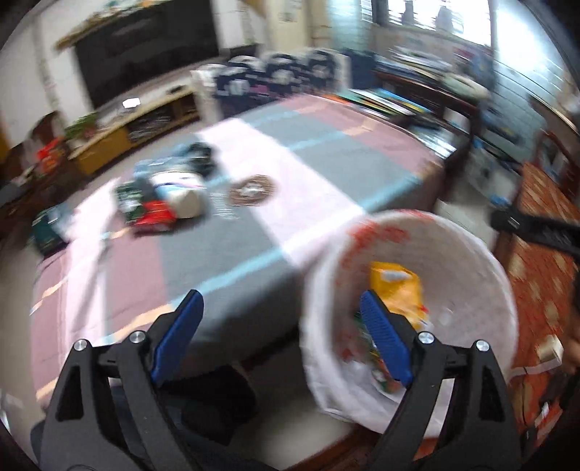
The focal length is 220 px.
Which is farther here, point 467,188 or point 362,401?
point 467,188

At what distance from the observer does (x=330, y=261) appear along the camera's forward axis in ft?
0.786

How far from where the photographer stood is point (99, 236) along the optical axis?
12.32 inches

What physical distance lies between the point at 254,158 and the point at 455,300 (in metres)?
0.454

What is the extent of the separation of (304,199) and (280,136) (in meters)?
0.233

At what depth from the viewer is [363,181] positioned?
13.38 inches

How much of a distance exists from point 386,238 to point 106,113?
2839 millimetres

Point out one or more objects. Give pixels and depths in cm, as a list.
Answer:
- striped cloth (326, 152): 40.8 cm
- small red packet (156, 216): 31.3 cm

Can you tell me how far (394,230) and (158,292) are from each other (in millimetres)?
324

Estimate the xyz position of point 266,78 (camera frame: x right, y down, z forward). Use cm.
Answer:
(-10.2, -114.2, 135.9)

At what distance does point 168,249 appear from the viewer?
0.963 ft

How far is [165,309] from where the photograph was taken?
0.230 metres

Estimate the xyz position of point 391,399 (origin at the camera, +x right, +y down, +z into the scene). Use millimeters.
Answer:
(157, 236, 221)

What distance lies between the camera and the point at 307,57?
4.463 ft

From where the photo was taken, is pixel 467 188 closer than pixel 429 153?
No

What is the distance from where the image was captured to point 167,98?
175.7 cm

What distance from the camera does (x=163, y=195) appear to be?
299 millimetres

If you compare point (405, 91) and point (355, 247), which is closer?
point (355, 247)
